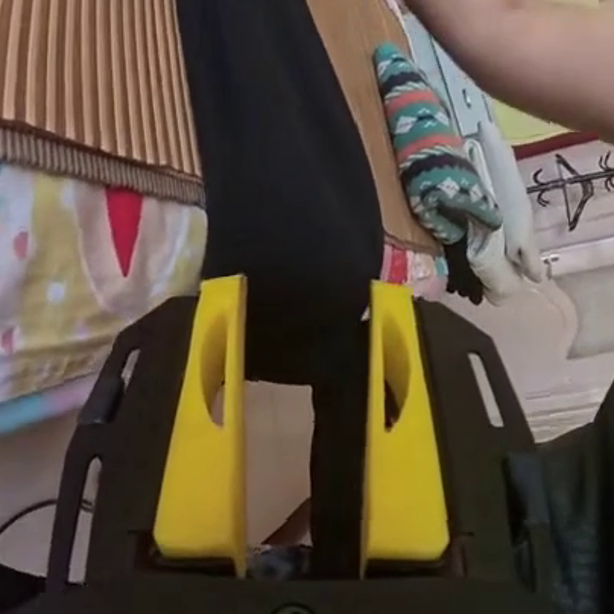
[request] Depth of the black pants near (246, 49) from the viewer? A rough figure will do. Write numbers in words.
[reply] eleven inches
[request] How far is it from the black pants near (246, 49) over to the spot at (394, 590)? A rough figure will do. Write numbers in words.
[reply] thirteen inches
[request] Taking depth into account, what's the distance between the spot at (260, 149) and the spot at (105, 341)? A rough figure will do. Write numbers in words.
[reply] six inches
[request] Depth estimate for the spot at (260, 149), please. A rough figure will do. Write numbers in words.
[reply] eleven inches
